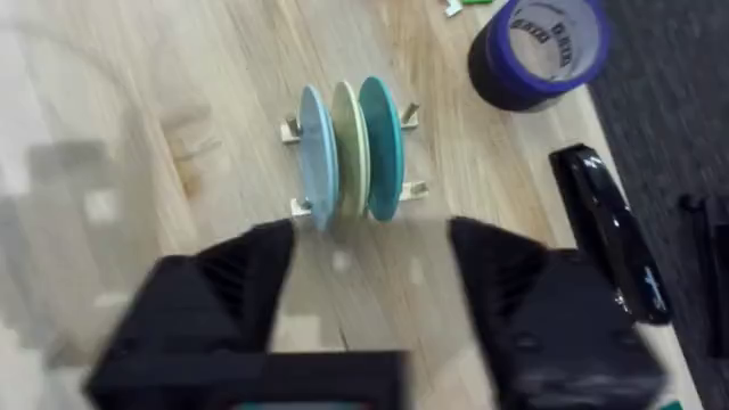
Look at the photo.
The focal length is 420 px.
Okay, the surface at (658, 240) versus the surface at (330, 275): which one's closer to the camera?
The surface at (330, 275)
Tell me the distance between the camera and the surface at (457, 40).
41.2 cm
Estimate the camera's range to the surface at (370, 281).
39.3 cm
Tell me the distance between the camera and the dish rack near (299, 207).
37.7 cm
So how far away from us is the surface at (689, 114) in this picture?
139.7 cm
